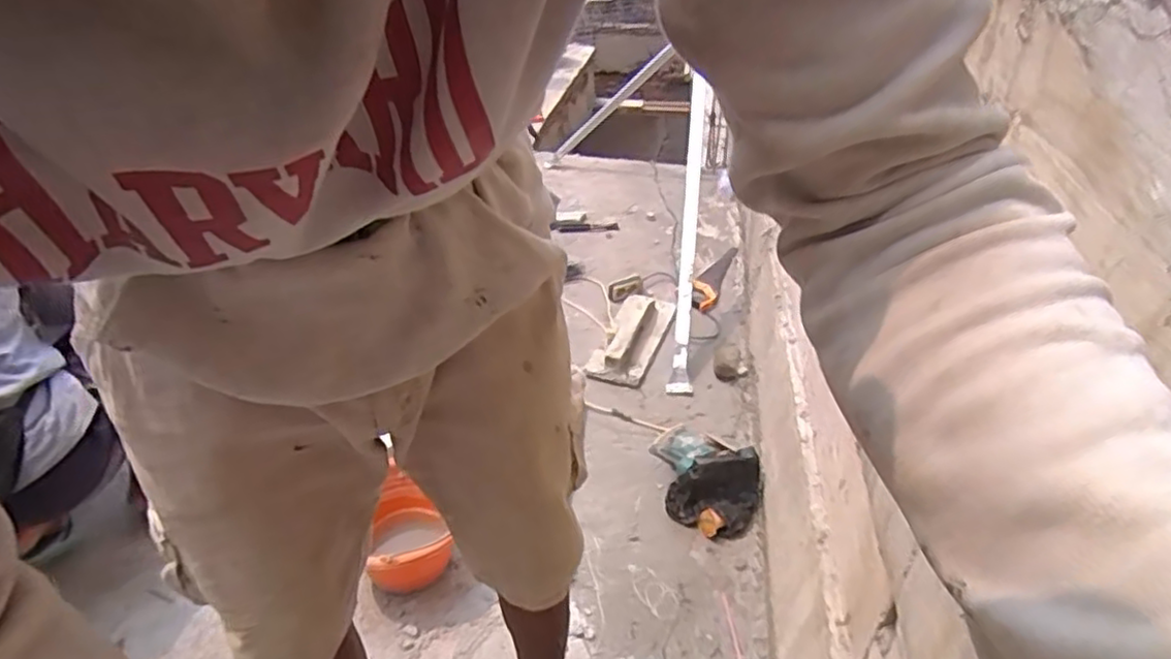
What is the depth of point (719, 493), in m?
1.342
